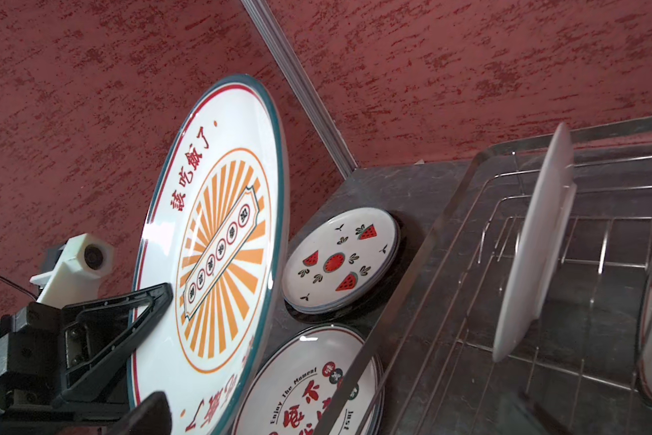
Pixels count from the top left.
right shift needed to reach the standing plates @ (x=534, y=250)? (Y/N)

Y

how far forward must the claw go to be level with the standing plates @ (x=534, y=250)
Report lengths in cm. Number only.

10.7

